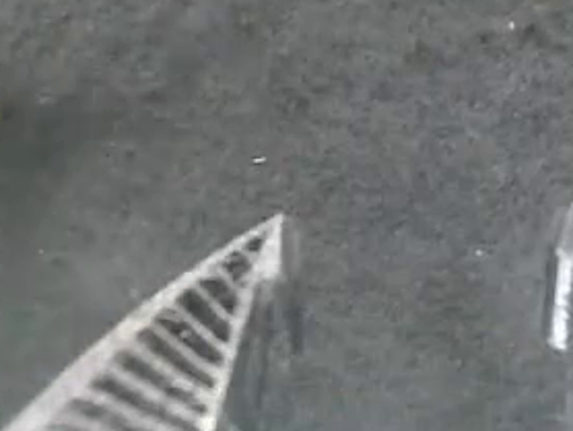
| the spot at (390, 339) depth | 15.9 cm |
| d(the spot at (266, 110), the spot at (23, 345)) | 5.6 cm |
| the spot at (526, 25) range from camera | 16.4 cm |
